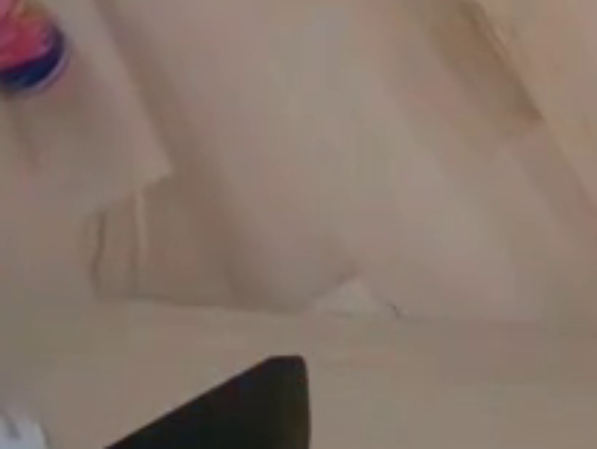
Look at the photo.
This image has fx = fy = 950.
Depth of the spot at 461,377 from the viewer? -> about 29.4 cm
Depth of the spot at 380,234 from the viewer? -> about 36.7 cm
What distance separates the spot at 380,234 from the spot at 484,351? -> about 8.6 cm
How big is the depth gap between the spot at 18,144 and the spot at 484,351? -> about 12.8 cm
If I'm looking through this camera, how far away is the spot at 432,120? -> about 38.0 cm
